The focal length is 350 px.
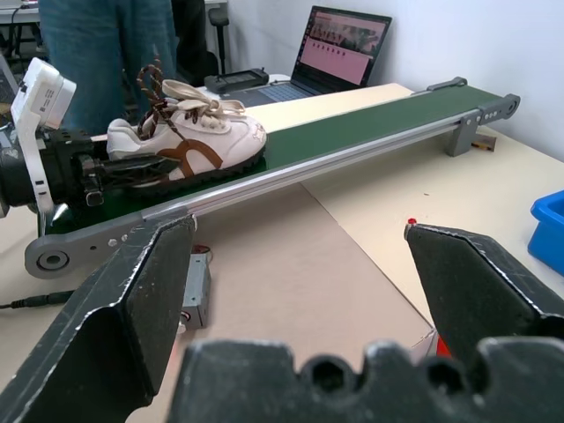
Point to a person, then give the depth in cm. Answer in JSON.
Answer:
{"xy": [115, 54], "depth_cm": 85.2}

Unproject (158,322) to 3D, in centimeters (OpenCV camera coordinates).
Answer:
(-2.5, 2.3, 7.2)

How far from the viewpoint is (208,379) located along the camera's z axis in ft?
0.147

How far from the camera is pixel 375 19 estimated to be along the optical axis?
78.8cm

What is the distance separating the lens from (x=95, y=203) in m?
0.286

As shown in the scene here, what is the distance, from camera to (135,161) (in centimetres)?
30.1

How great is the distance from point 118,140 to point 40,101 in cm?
6.4

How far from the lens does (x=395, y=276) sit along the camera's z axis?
346mm

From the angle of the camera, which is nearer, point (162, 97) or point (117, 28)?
point (162, 97)

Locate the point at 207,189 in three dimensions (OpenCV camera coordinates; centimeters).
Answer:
(-7.0, -2.0, 34.5)

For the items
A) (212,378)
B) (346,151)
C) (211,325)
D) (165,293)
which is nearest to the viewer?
(212,378)

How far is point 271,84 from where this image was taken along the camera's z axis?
106.9 cm

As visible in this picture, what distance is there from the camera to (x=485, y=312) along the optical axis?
71 mm

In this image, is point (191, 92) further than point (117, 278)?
Yes

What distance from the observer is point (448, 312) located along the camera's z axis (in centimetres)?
8.3

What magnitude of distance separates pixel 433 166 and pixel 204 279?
38.1cm
